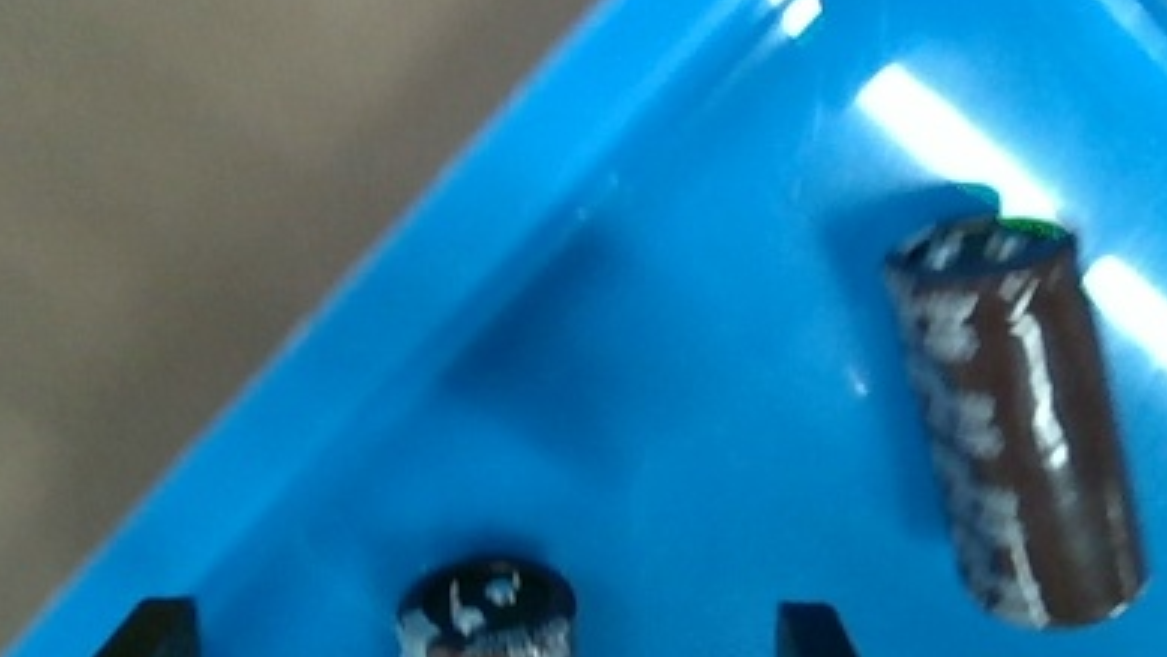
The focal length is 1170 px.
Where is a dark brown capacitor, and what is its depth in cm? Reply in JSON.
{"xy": [1000, 325], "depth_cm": 16.8}
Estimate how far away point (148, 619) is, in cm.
14.5
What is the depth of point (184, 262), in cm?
19.7
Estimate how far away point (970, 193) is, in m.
0.191
